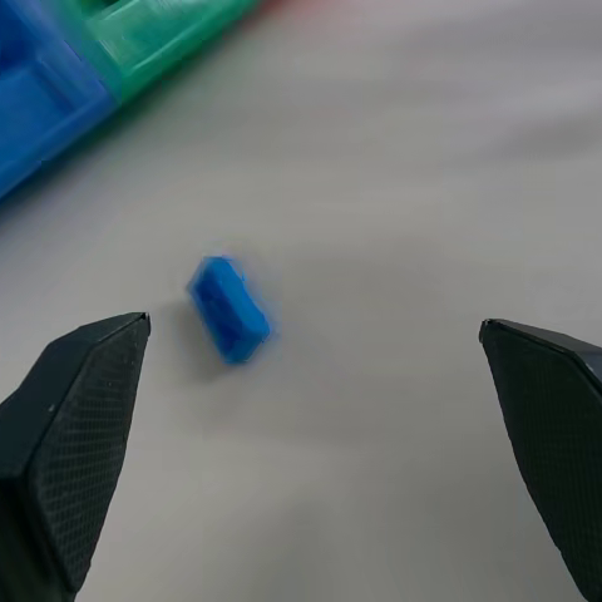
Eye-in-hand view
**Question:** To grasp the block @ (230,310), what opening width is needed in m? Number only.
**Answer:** 0.02

